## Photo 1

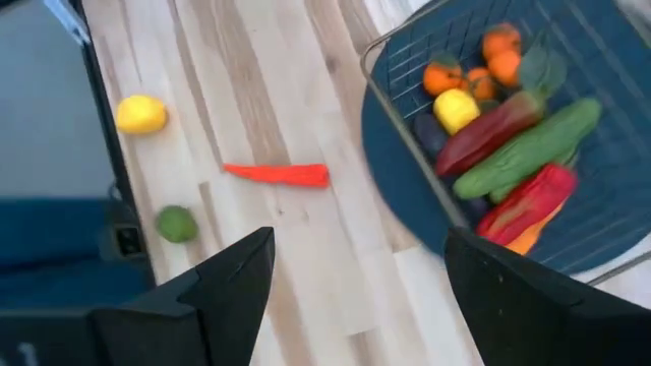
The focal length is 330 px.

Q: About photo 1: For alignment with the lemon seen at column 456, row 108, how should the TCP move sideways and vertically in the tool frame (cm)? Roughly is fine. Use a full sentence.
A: Depth aside, aligning with the lemon seen at column 456, row 108 needs a move of 13 centimetres to the right and 1 centimetre up.
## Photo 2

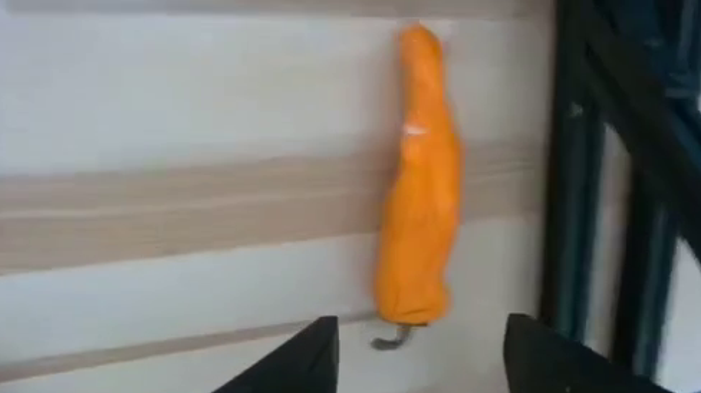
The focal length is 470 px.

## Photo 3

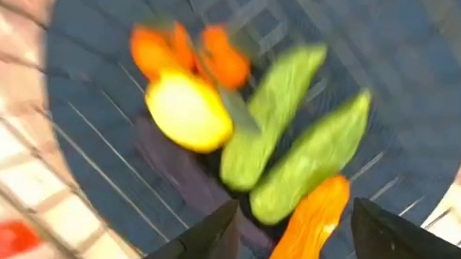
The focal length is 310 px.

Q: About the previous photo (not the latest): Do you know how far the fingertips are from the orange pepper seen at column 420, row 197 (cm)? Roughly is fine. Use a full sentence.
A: The orange pepper seen at column 420, row 197 is located 10 centimetres from the end effector's fingertips.
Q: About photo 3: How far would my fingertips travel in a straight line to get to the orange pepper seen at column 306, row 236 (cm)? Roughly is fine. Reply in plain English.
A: Straight-line range from the fingertips to the orange pepper seen at column 306, row 236: 15 centimetres.
